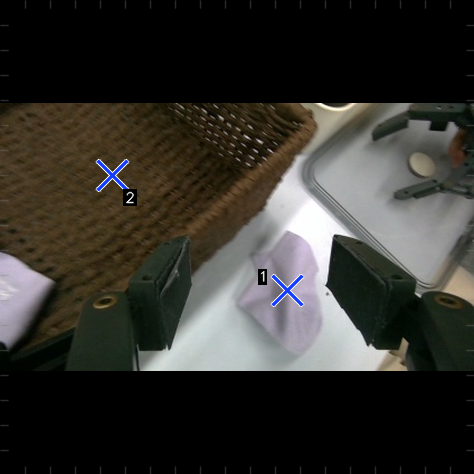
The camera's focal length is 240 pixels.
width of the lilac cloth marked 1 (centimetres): 8.7
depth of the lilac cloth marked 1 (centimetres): 23.5
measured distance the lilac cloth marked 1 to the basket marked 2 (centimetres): 20.6
